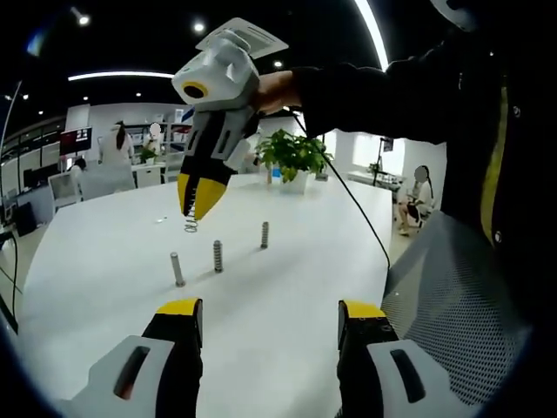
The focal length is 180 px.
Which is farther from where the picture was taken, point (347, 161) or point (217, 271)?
point (347, 161)

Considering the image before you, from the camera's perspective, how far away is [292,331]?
0.656 feet

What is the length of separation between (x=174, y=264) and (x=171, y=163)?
301.3 centimetres

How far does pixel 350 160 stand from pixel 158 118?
598.9 cm

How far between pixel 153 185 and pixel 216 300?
286.5 centimetres

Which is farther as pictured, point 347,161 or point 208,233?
point 347,161

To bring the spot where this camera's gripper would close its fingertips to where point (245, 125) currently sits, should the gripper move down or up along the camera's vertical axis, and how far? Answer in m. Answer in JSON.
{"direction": "up", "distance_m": 0.152}

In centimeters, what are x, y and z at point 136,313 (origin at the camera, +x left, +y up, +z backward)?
(19.3, -13.5, -17.7)

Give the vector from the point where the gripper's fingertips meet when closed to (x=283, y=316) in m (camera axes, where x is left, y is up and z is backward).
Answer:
(-0.009, -0.077, -0.109)

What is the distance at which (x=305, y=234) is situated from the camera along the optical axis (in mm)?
483

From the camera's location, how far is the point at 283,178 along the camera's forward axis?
0.910 metres

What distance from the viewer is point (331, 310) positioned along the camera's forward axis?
236 mm

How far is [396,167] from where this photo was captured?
4110mm

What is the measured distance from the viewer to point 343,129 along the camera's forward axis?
0.233 metres

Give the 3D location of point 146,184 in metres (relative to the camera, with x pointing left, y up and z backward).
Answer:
(1.961, 0.501, -2.315)

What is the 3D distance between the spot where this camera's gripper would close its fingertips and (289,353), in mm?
112

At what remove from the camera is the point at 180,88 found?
132 millimetres

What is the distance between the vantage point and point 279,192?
948 millimetres

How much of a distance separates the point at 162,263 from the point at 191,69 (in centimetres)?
32.0

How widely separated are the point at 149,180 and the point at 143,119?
3.217 meters

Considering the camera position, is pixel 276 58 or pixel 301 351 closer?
pixel 301 351

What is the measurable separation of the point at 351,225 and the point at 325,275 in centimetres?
32.1

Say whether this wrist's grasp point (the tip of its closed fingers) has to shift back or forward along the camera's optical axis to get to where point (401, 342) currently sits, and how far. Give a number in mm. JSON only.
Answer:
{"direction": "back", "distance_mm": 65}

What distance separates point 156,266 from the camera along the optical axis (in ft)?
0.943

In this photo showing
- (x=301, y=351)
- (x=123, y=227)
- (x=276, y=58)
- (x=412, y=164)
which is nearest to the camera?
(x=301, y=351)

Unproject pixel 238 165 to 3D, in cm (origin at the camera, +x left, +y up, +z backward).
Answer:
(3.8, 5.4, -18.5)

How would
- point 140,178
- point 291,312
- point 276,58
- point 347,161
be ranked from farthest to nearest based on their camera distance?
point 347,161
point 276,58
point 140,178
point 291,312
